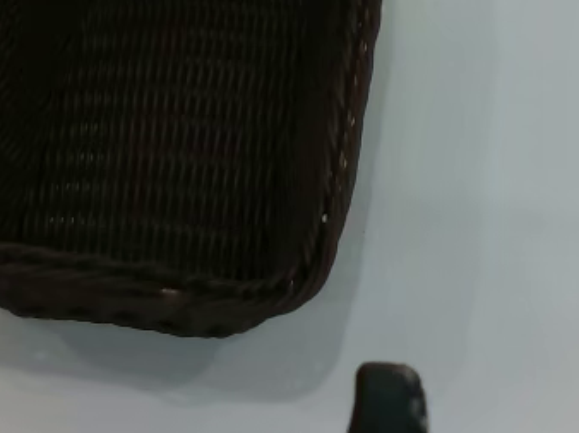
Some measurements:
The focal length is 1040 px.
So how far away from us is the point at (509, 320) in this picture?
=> Roughly 52.7 centimetres from the viewpoint.
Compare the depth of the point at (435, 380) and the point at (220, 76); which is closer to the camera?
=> The point at (435, 380) is closer to the camera.
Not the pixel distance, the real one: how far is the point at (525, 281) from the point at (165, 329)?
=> About 18.4 centimetres, straight-line.
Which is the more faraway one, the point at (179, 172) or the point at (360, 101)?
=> The point at (179, 172), by depth.
